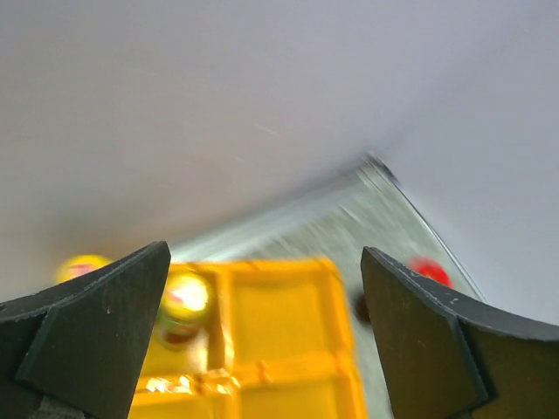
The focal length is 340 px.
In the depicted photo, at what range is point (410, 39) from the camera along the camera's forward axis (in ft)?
1.04

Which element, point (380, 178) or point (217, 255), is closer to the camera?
point (217, 255)

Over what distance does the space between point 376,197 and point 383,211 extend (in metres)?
0.03

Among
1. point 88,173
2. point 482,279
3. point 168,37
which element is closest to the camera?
point 168,37

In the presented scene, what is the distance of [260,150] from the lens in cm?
35.0

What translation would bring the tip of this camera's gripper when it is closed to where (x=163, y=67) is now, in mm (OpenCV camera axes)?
(-57, -97, 38)

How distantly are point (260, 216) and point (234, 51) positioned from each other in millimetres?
352

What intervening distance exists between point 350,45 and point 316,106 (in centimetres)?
7.0

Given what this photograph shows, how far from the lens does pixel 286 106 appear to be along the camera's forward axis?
301 mm

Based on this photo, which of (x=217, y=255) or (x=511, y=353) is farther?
(x=217, y=255)

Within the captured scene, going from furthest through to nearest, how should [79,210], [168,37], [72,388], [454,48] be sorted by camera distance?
[454,48] → [79,210] → [168,37] → [72,388]

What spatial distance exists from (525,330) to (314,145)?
0.38m

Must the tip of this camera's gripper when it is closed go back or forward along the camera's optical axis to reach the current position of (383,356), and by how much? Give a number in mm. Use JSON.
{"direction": "back", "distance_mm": 33}

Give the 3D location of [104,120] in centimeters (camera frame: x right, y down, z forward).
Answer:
(-10.2, -5.3, 19.9)

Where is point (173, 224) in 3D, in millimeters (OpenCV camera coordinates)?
(-123, 15, 402)

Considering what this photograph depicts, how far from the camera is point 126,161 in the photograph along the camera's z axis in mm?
245

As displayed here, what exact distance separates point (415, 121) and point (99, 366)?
0.60m

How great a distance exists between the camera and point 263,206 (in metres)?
0.54

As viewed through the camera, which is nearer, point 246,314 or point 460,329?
point 460,329

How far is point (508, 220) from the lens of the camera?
1.736 ft

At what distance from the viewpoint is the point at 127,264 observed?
0.11 m

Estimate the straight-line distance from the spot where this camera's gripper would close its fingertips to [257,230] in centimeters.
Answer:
37.4

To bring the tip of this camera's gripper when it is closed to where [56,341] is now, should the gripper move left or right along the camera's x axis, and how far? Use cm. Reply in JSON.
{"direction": "left", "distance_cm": 4.3}

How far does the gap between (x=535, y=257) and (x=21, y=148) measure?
2.086 ft

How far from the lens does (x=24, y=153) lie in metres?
0.19

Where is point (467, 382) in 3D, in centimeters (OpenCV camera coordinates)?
(3.7, 3.3, 6.6)

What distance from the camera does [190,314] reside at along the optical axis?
24.5 cm
